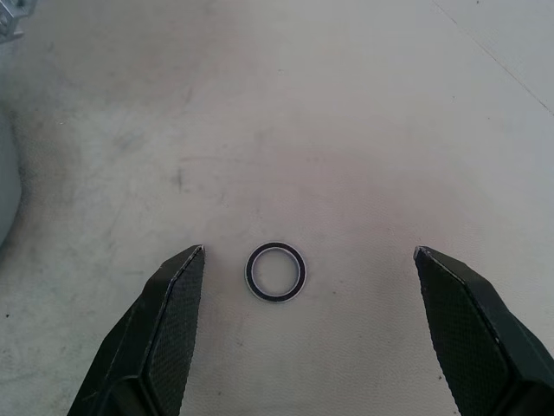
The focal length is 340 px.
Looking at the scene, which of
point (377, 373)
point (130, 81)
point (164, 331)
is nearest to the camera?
point (164, 331)

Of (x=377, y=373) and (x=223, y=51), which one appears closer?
(x=377, y=373)

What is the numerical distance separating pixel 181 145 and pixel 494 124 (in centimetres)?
12.8

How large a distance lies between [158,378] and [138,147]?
8.1cm

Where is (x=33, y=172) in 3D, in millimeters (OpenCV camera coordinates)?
(-80, -11, 112)

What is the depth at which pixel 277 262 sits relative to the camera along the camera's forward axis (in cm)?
11.2

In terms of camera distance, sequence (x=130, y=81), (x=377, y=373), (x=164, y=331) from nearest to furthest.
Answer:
(x=164, y=331) < (x=377, y=373) < (x=130, y=81)

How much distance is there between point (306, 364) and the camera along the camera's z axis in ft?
0.33

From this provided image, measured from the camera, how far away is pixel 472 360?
0.07 meters

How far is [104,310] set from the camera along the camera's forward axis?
10.1 cm

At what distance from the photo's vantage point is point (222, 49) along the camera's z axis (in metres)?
0.14

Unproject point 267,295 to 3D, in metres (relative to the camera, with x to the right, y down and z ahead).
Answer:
(-0.002, 0.028, 0.107)

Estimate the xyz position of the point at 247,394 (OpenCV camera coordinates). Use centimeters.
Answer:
(-0.7, 5.3, 9.6)

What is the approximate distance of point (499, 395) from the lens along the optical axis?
6.4cm

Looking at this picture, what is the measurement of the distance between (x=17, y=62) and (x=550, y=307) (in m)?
0.21

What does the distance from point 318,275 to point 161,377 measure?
0.192 ft

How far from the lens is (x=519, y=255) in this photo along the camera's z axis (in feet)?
0.39

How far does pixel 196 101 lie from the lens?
13.0cm

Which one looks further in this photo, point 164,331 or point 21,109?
point 21,109

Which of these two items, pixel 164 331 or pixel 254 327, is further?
pixel 254 327

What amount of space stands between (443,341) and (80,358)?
0.10 metres

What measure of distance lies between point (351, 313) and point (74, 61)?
5.37 inches

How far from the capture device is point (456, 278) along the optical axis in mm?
81
